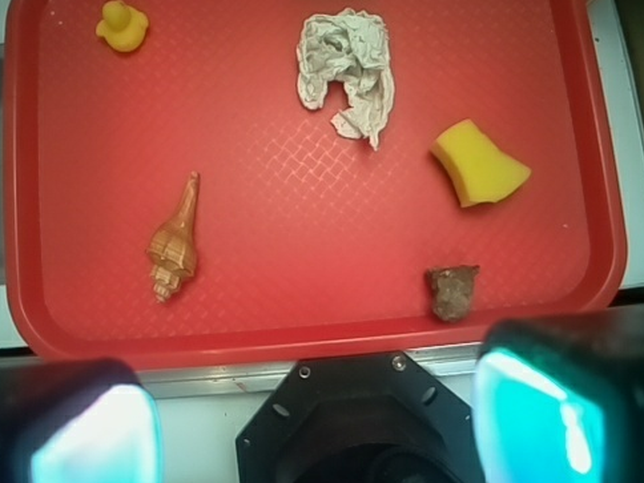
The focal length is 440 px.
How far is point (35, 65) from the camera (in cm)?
31.2
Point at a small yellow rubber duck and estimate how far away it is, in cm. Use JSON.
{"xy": [123, 24], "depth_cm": 30.3}
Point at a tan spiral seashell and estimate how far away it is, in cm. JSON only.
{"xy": [174, 244], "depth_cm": 28.8}
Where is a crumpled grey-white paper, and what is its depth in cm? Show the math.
Location: (345, 71)
Endpoints: (298, 79), (393, 79)
Size in the image = 393 − 298 = 95 px
Real size ≈ 6.6 cm
Depth = focal length × real size ÷ size in the image = 440 × 6.6 ÷ 95 = 30.6 cm
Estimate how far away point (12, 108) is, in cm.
29.7
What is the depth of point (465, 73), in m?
0.319
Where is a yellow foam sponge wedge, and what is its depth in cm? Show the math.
Location: (477, 165)
Endpoints: (457, 124), (502, 199)
Size in the image = √((502 − 457)² + (199 − 124)²) = 87 px
Real size ≈ 6.0 cm
Depth = focal length × real size ÷ size in the image = 440 × 6.0 ÷ 87 = 30.3 cm
